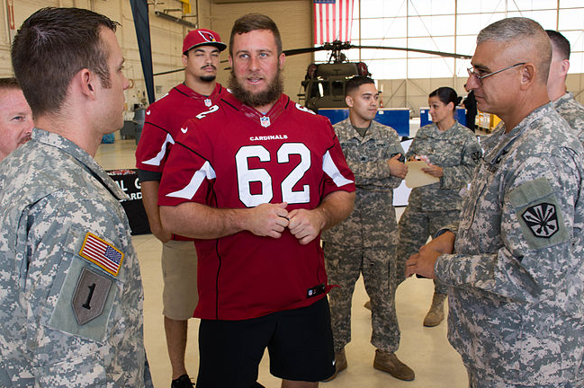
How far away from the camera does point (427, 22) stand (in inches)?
874

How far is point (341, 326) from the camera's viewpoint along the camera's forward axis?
3.20 meters

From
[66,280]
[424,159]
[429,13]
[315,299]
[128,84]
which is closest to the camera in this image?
[66,280]

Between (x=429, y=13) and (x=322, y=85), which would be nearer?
(x=322, y=85)

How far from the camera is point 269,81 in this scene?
6.39 ft

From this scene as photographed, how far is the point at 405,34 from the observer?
2229 centimetres

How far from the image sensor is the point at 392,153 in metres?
3.32

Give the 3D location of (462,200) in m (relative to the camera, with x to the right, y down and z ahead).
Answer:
(1.35, 0.05, 3.95)

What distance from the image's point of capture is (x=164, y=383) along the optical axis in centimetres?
311

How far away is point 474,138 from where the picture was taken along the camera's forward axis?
398 centimetres

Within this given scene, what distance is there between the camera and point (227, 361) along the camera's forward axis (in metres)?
1.85

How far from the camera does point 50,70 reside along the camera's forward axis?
1.05 meters

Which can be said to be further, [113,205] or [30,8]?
[30,8]

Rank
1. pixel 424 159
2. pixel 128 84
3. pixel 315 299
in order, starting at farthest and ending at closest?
pixel 424 159 → pixel 315 299 → pixel 128 84

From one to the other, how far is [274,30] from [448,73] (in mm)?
23037

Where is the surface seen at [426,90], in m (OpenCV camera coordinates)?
(6.28, -4.87, 23.48)

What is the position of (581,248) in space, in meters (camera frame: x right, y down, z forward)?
(0.92, 0.17, 1.60)

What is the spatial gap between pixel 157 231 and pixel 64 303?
1796 mm

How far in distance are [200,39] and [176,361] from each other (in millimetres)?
1900

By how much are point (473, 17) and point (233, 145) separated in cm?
2296

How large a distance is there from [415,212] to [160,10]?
1736 cm

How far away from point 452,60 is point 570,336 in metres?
23.4

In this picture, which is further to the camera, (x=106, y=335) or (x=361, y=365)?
(x=361, y=365)
